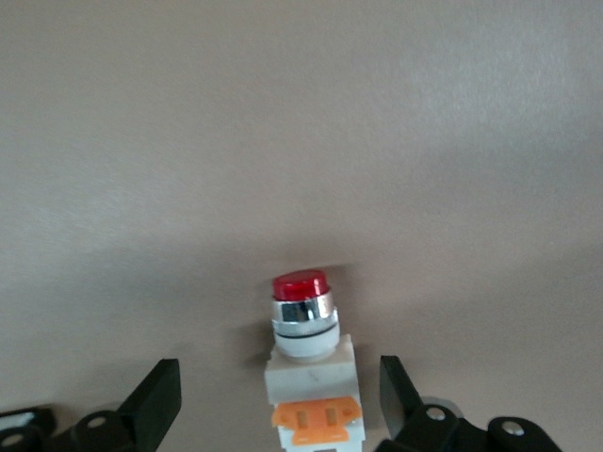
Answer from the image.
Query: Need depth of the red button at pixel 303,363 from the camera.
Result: 15.9 cm
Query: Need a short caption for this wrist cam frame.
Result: Push button between gripper fingers
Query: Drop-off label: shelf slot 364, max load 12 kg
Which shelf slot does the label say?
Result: The label says shelf slot 364.
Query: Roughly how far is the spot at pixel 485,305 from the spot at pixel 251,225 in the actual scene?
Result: 11.4 cm
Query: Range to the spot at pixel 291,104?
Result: 16.1 cm
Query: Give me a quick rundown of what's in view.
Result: A push-button style part with a red top, a shiny metal ring and a white body with an orange plastic piece sits at the bottom centre. Black gripper fingers come in from the lower left and lower right. The rest is a plain greyish-beige surface with soft shadows.
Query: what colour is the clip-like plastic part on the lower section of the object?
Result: Orange
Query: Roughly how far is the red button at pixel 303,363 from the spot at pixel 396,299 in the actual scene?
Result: 5.1 cm
